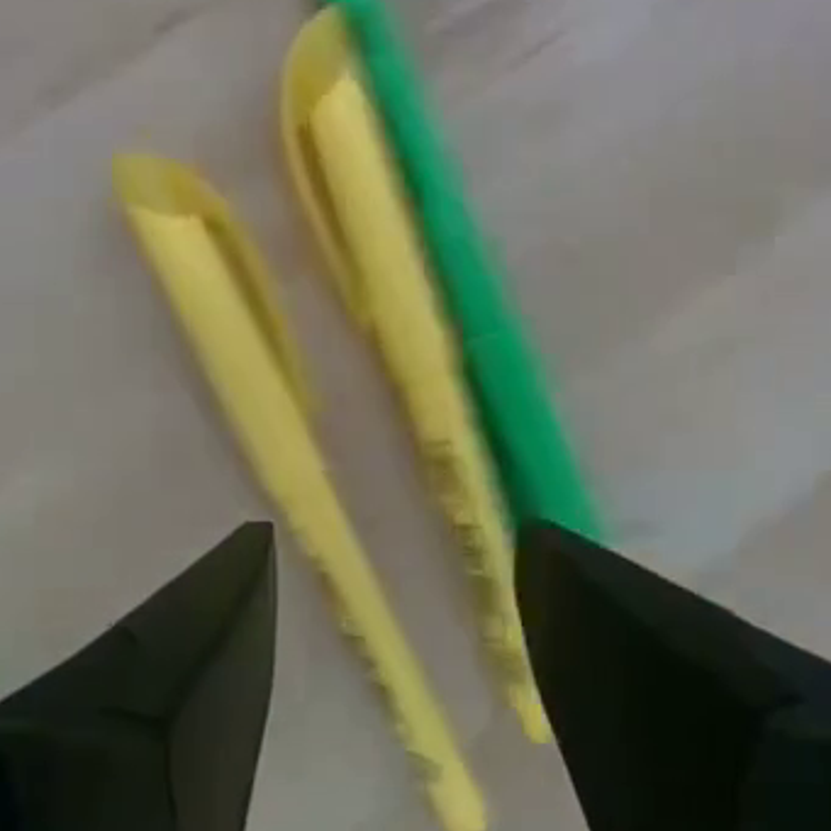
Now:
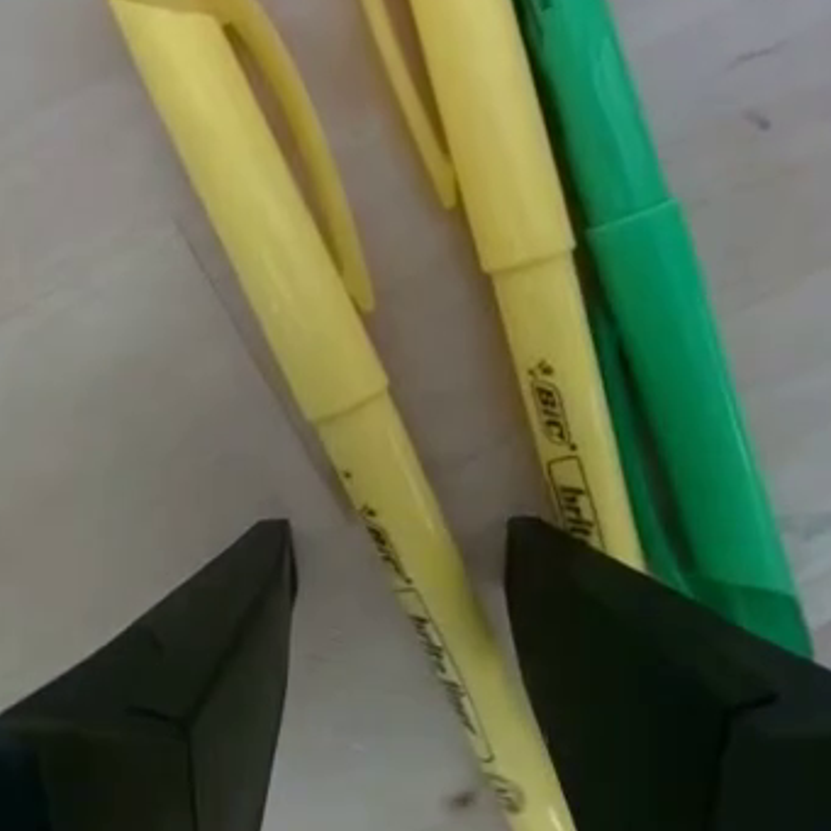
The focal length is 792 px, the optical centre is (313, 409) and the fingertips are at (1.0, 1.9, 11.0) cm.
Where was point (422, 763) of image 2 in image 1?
[361, 749]
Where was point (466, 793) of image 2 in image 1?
[393, 765]
